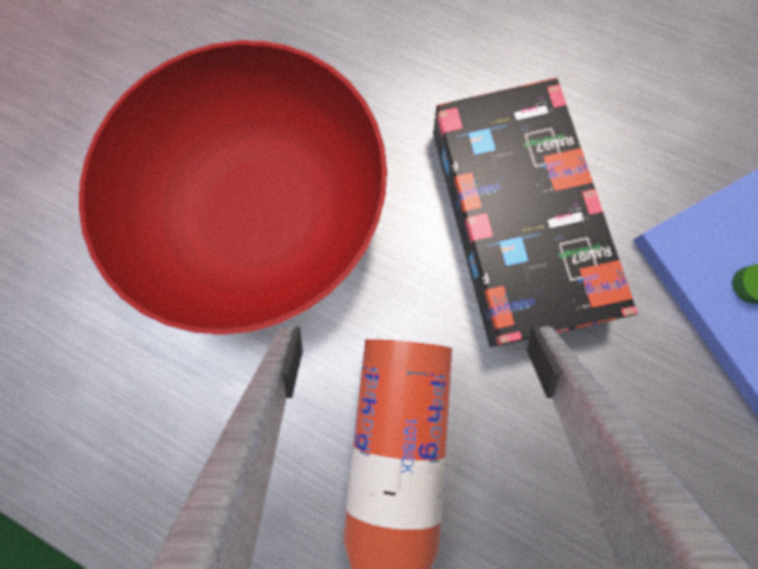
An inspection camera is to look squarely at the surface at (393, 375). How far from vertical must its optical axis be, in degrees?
15 deg
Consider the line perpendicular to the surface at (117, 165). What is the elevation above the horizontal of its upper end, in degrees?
26 deg
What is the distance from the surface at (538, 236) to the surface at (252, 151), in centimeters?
19.3 cm
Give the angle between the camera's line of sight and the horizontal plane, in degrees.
78 deg
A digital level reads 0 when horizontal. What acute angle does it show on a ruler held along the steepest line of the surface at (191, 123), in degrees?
45 deg
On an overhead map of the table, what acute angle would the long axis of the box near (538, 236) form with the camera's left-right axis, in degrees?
78 deg
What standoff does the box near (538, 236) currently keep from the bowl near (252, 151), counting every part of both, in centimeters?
4.0 cm
